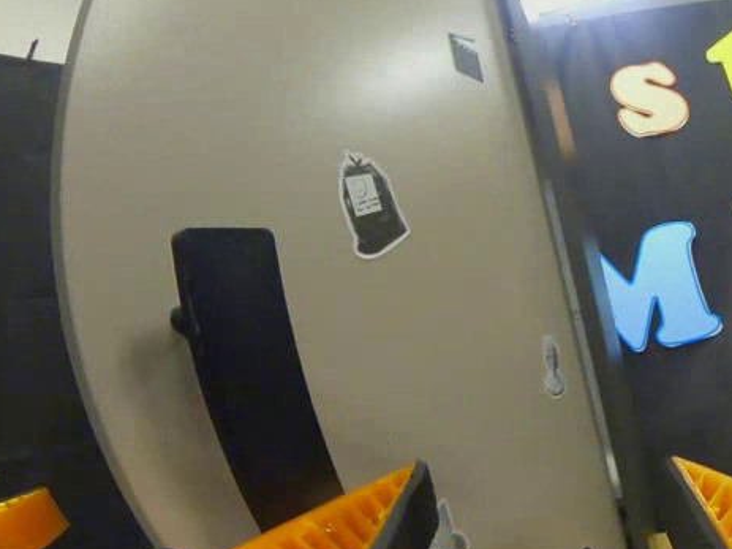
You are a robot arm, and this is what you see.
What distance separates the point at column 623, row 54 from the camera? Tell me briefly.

Close to 98.7 centimeters.

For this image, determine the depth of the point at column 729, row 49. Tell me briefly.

Somewhere near 86.3 centimeters.

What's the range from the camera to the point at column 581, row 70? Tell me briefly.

The depth is 102.1 centimeters.

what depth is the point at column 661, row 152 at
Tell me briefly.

88.4 centimeters, roughly.

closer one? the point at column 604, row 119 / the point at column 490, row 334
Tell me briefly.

Closer: the point at column 490, row 334

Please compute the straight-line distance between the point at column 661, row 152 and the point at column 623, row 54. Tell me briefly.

Around 33.4 centimeters.

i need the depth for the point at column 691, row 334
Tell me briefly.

Close to 77.1 centimeters.

